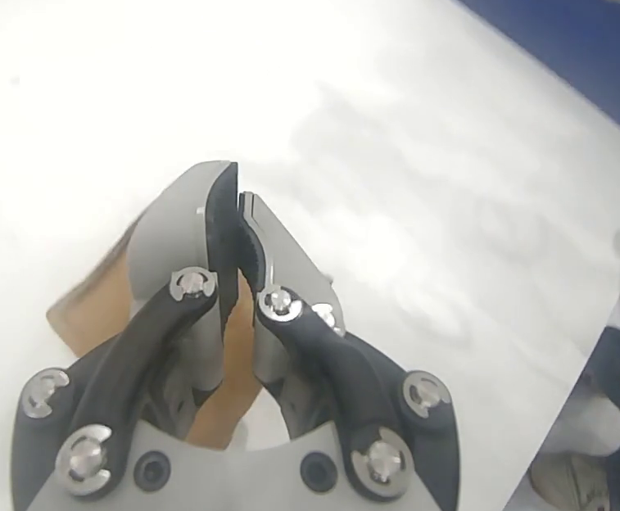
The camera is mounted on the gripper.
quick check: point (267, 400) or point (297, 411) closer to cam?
Point (297, 411)

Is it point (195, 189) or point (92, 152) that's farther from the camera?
Point (92, 152)

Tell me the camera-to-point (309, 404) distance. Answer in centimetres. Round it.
About 9cm

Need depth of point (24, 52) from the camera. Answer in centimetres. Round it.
About 26cm

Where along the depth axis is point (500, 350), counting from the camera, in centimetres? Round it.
About 28cm

